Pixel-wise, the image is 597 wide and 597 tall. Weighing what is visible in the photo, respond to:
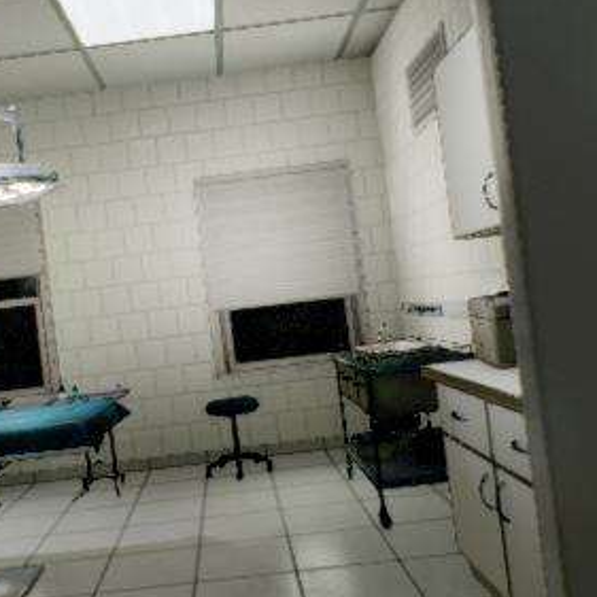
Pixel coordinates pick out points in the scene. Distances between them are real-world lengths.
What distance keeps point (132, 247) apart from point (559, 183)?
5.23 m

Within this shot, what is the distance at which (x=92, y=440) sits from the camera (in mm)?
2989

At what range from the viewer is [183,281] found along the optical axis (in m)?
5.78

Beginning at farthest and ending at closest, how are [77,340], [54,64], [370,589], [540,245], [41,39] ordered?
[77,340], [54,64], [41,39], [370,589], [540,245]

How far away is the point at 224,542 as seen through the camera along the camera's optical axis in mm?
3828

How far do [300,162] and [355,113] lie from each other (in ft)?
2.07

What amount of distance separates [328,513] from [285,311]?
7.14 feet

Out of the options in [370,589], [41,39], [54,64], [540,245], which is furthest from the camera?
[54,64]

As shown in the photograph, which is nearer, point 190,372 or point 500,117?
point 500,117

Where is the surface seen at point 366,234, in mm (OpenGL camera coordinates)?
(542, 549, -5961)

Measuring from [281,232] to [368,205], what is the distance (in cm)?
79

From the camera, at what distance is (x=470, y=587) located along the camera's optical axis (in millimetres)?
3070

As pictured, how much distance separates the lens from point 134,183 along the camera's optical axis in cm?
574

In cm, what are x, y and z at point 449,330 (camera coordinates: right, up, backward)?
(99, -21, -481)

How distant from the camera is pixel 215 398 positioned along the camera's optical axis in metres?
5.81

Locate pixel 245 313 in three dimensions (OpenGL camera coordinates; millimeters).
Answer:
(-500, -128, -5965)

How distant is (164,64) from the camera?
5317mm

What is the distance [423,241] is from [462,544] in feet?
8.17

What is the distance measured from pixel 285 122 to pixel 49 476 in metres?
3.67

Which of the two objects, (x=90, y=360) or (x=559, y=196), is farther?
(x=90, y=360)

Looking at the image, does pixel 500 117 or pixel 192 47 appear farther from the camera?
pixel 192 47

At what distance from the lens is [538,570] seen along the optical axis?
237 cm

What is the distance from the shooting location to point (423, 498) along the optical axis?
4.36 m
